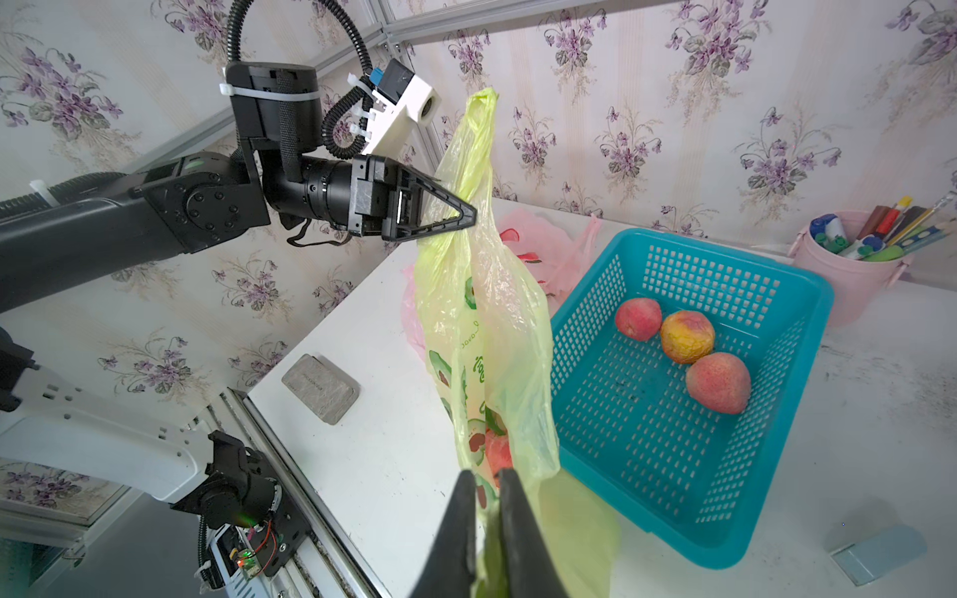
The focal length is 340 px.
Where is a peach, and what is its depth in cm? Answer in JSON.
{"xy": [716, 378], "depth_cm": 40.9}
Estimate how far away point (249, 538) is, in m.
0.48
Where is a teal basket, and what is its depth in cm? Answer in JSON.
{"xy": [679, 464], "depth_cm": 41.2}
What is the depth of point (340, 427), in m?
0.58
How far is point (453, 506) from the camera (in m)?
0.08
